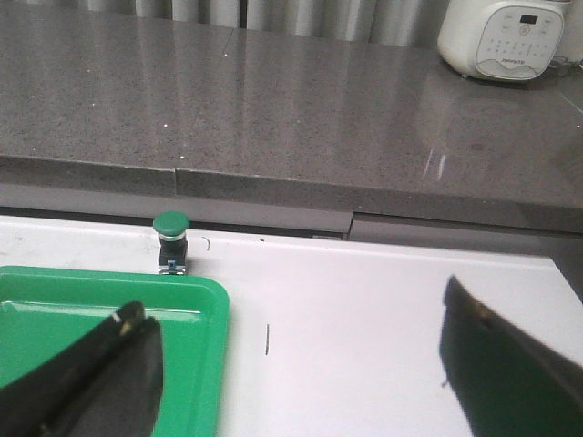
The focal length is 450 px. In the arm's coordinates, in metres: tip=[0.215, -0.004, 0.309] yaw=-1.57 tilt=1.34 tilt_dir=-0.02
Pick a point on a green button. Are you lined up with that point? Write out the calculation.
Green button: pixel (170, 223)
Going straight down, the gripper lands: below the picture
Offset right in the picture ≈ -0.120 m
Offset up in the picture ≈ 0.314 m
Picture right, in the arm's axes = (cos(yaw), sin(yaw)) = (cos(-1.57), sin(-1.57)) = (0.001, -1.000)
Picture up, in the arm's axes = (-sin(yaw), cos(yaw)) = (1.000, 0.001)
Move = offset right * picture right + offset up * picture up = -0.120 * (0.001, -1.000) + 0.314 * (1.000, 0.001) = (0.314, 0.120) m
Target = tip + move = (0.215, -0.004) + (0.314, 0.120) = (0.529, 0.116) m
Distance to move = sqrt(0.314^2 + 0.120^2) = 0.336 m
Lined up (within 0.02 m)? 0.336 >= 0.02, so no
